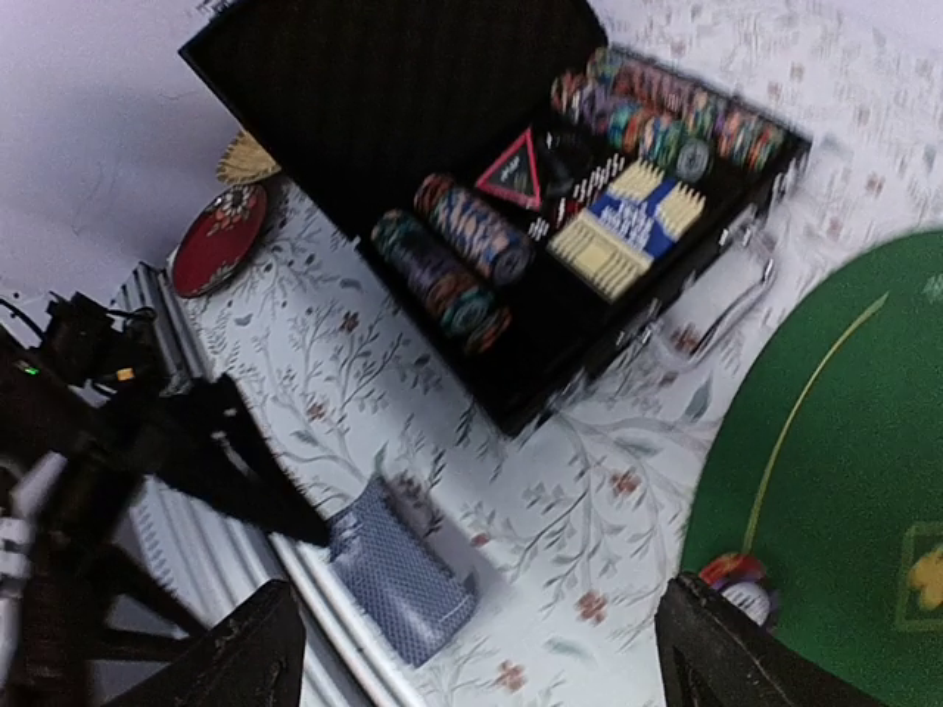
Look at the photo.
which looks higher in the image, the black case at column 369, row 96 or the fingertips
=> the black case at column 369, row 96
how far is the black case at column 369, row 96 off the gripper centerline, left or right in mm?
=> 77 millimetres left
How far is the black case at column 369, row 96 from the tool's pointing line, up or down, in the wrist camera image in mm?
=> 115 millimetres up
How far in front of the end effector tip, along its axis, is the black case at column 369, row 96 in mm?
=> 324 millimetres
